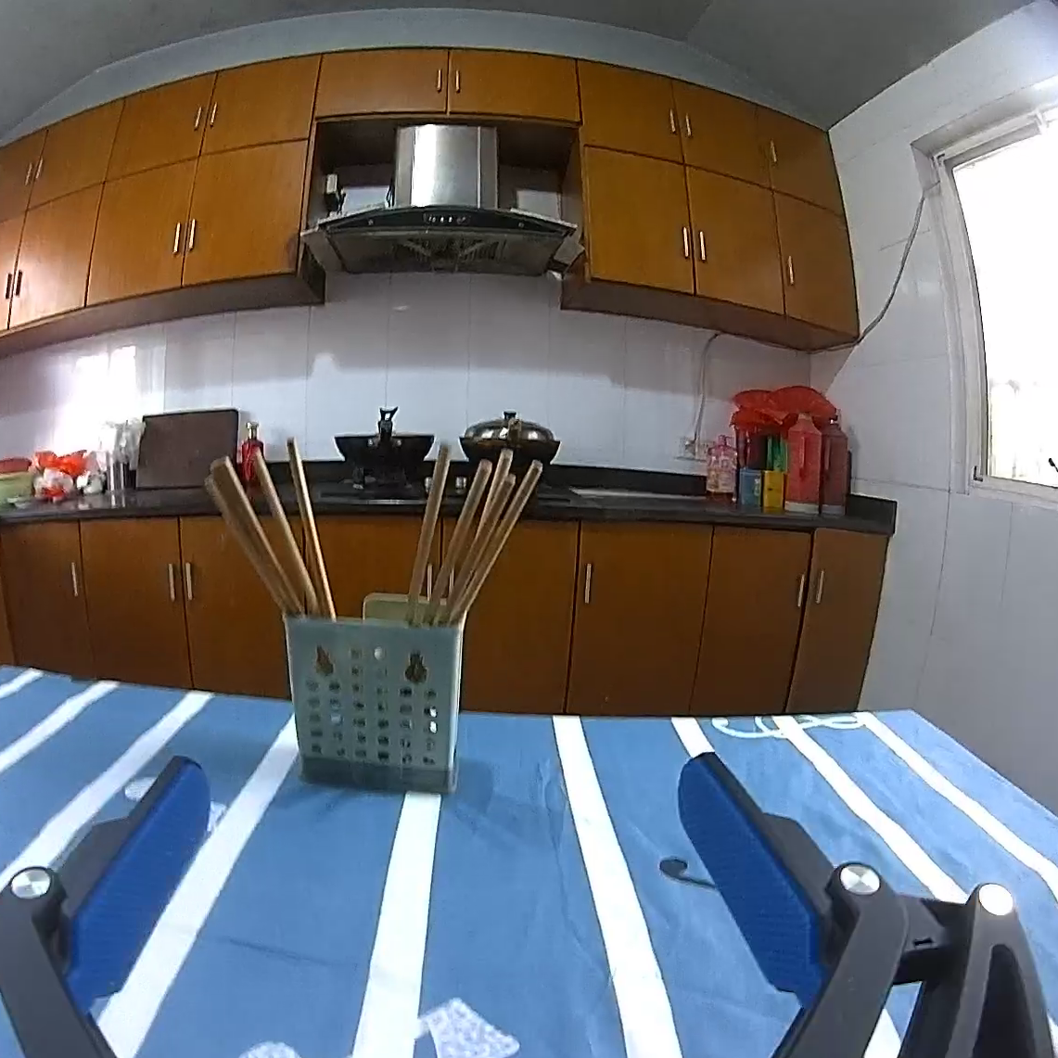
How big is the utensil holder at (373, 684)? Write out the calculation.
Real size: about 15.9 cm
Opposite edges: (371, 789), (374, 594)
Apparent size = sqrt((374 - 371)^2 + (789 - 594)^2) = 195 px
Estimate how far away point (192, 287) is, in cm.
153.7
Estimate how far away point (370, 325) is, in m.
1.91
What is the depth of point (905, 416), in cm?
139.3
